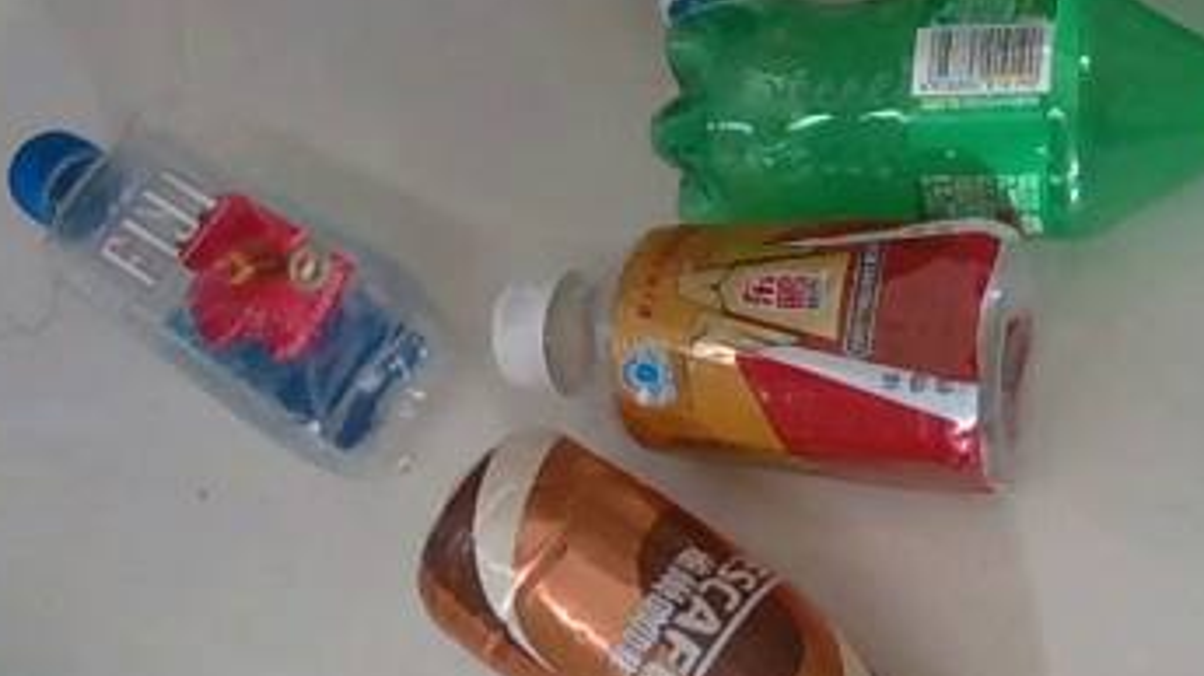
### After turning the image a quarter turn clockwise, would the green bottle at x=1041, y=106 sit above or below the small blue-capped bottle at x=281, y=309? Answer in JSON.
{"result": "below"}

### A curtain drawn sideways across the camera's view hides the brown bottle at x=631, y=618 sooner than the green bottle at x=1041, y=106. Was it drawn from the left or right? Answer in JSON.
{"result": "left"}

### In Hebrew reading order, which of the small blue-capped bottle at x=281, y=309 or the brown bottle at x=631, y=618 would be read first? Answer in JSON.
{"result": "the brown bottle"}

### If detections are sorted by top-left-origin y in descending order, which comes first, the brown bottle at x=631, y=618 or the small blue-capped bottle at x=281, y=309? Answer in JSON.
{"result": "the brown bottle"}

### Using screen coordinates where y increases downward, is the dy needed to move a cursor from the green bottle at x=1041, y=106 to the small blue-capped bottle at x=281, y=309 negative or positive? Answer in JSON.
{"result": "positive"}

